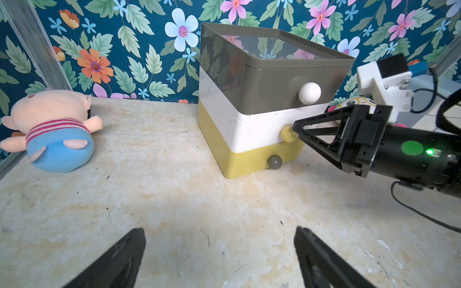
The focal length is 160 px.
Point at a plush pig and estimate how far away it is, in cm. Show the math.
Location: (50, 114)
Opposite edges: (35, 166), (64, 90)
Apparent span = √((64 - 35)² + (166 - 90)²) = 81 px
Physical span ≈ 14.4 cm
Distance from the camera = focal length × physical span / apparent span = 160 × 14.4 / 81 = 28.4 cm
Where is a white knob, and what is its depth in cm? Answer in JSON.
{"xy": [309, 93], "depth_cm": 23.0}
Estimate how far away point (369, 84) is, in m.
0.212
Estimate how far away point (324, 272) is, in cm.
6.5
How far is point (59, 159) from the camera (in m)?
0.261
